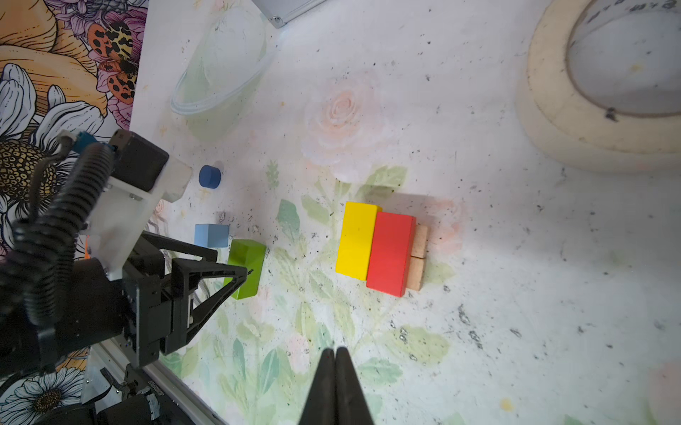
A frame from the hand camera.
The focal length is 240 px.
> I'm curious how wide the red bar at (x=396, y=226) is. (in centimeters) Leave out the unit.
3.0
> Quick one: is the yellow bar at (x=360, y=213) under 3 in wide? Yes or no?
yes
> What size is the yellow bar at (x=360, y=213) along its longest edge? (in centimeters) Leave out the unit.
6.0
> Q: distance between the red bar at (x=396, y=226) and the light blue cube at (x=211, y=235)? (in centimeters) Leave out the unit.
24.3
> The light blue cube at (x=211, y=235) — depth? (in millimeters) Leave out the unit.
311
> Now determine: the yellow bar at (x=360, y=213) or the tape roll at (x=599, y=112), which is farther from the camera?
yellow bar
